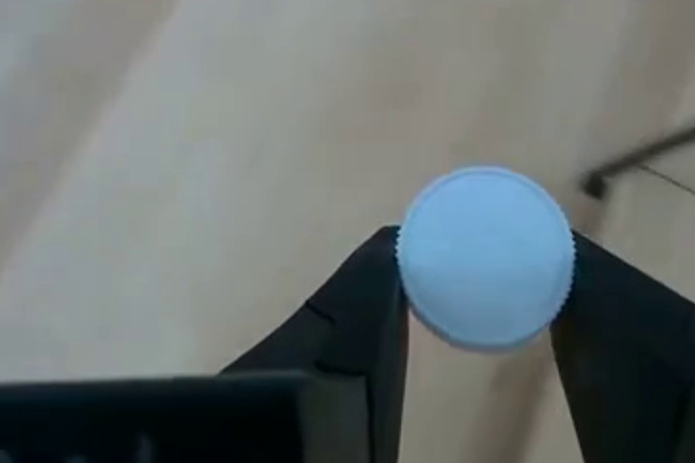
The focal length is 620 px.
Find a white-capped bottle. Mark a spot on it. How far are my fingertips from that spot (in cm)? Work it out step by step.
Where the fingertips would meet: at (481, 264), depth ~ 11.0 cm
White-capped bottle: at (482, 260), depth ~ 9.0 cm
Forward = object depth - fingertip depth = 9.0 - 11.0 = -2.0 cm
Right of the fingertips ~ -0.2 cm
Down from the fingertips ~ -0.4 cm
Straight-line distance = sqrt(forward**2 + right**2 + down**2) = sqrt((-2.0)**2 + (-0.2)**2 + (-0.4)**2) = 2.0 cm
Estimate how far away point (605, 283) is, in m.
0.084
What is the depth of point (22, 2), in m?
0.310
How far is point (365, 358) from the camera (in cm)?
6.6
